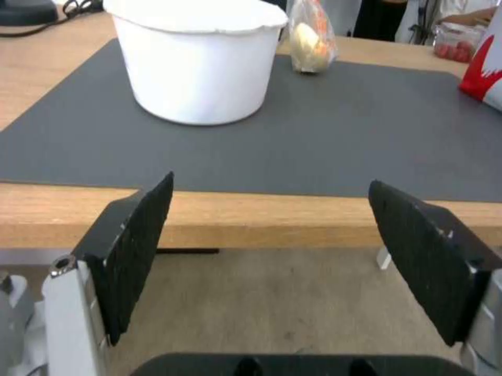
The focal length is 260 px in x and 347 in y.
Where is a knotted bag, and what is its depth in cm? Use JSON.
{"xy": [311, 39], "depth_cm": 45.5}
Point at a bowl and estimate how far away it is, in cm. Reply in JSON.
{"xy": [199, 58], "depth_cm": 26.1}
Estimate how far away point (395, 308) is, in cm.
112.8
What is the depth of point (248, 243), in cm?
23.0
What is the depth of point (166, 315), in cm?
101.6
